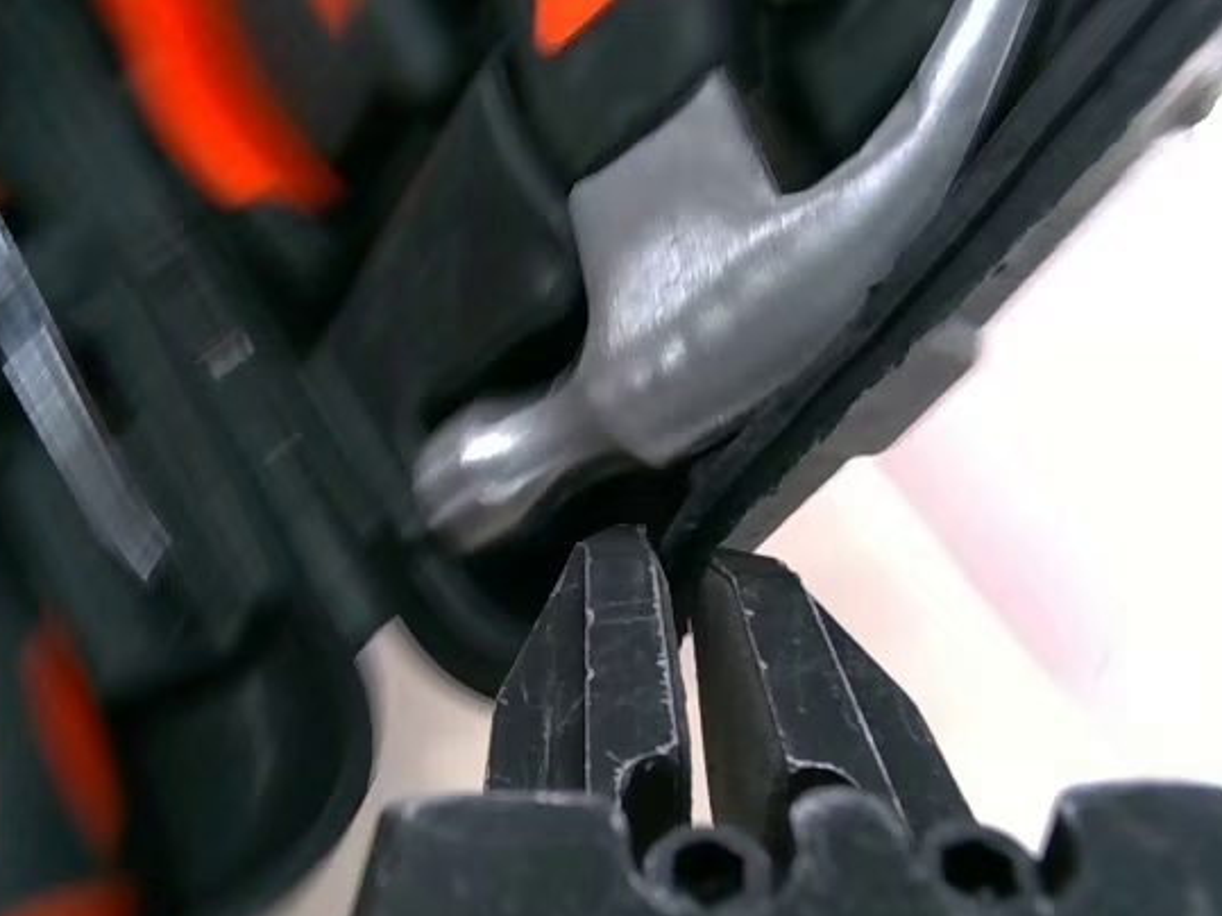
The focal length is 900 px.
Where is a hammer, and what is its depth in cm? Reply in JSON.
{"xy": [756, 295], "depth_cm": 9.1}
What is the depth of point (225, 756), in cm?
12.2
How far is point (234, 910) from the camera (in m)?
0.112
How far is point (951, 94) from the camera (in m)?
0.082
